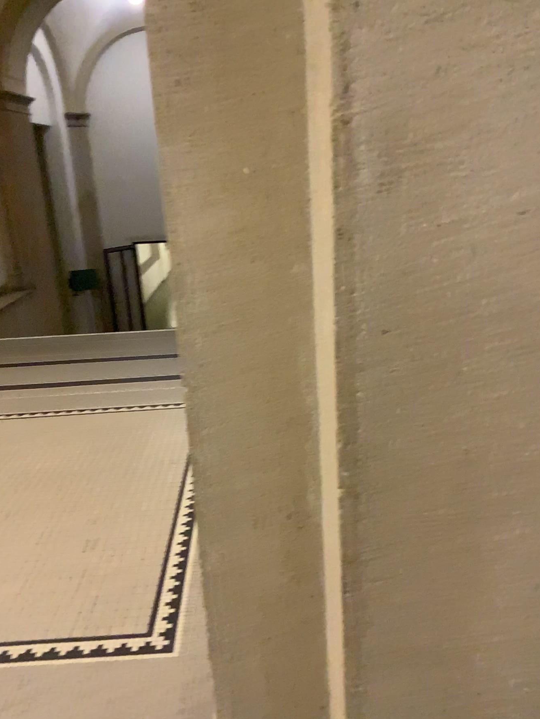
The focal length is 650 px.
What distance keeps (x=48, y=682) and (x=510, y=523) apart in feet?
6.03

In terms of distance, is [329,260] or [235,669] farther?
[235,669]

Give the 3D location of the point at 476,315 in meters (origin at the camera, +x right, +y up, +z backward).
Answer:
(0.21, 0.05, -0.67)

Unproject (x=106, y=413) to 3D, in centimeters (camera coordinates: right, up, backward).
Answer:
(-109, -36, -432)

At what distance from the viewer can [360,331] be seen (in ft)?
2.21

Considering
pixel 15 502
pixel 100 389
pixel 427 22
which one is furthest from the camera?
pixel 100 389

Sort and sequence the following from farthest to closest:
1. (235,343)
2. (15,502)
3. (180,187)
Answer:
(15,502) > (235,343) > (180,187)

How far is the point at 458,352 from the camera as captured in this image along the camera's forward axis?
0.68m

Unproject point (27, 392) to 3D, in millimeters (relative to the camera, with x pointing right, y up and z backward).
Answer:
(-1798, -242, -4804)

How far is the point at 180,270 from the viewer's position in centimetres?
82

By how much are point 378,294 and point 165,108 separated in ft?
1.15

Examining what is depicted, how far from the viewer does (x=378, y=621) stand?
0.78 meters

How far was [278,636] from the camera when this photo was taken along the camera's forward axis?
1.00m

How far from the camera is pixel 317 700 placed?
1.03 m

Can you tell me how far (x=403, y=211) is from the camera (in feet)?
2.09

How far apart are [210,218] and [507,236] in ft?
1.16

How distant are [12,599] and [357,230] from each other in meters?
2.36

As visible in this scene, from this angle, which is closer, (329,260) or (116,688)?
(329,260)

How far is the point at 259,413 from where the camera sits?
0.89 m

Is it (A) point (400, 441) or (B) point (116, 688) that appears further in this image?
(B) point (116, 688)

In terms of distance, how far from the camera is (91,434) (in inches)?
157

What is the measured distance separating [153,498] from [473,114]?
9.23ft

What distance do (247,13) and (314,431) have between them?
52 centimetres
